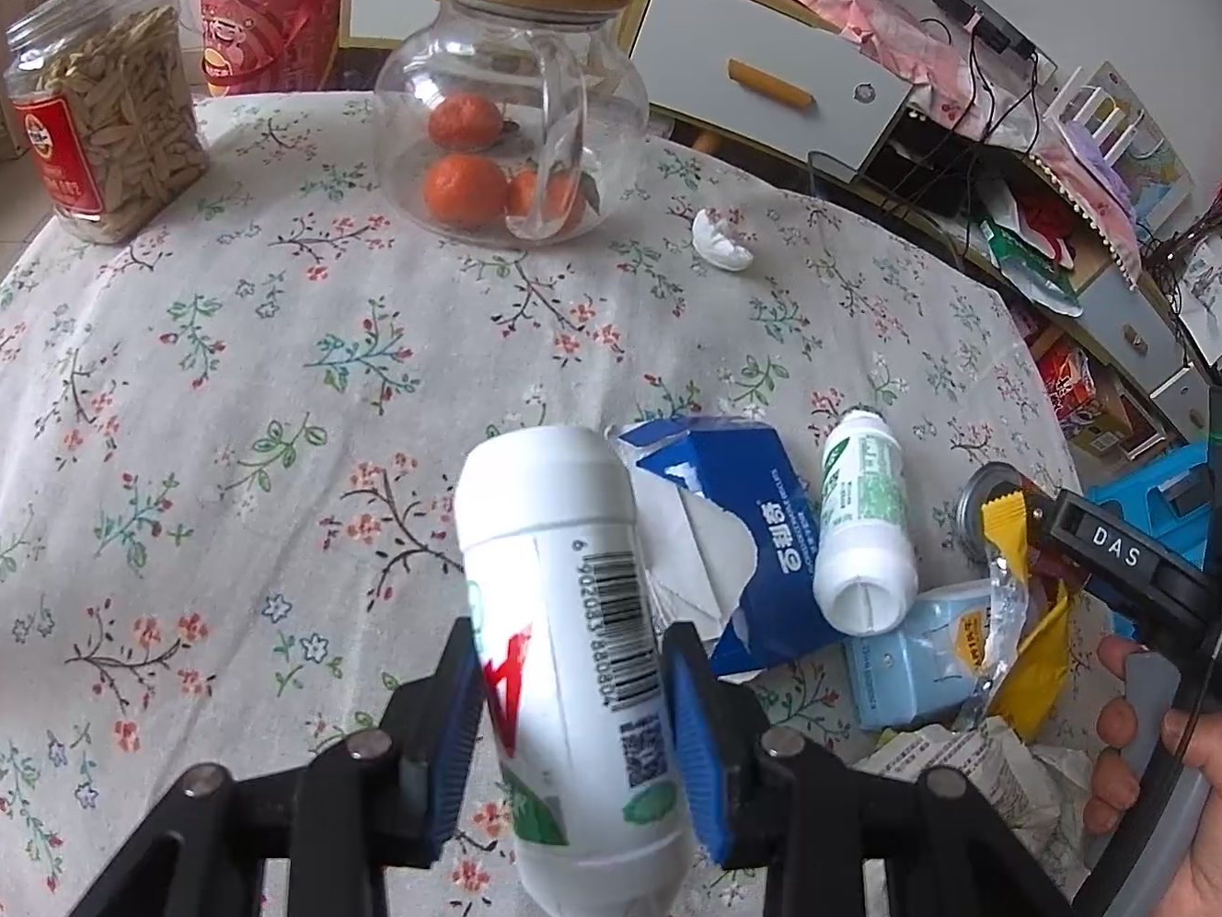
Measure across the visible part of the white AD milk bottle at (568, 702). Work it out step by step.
Actual span ≈ 3.3 cm
Opposite edges: (488, 716), (663, 686)
Span in pixels = √((663 − 488)² + (716 − 686)²) = 178 px
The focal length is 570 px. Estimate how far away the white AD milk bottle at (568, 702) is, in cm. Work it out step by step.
Depth = focal length × actual span ÷ span in pixels = 570 × 3.3 ÷ 178 = 10.6 cm
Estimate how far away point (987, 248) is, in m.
0.71
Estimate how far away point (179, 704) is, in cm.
13.8
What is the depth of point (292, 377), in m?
0.20
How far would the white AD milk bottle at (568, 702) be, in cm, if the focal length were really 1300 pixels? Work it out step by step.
Depth = focal length × actual span ÷ span in pixels = 1300 × 3.3 ÷ 178 = 24.1 cm
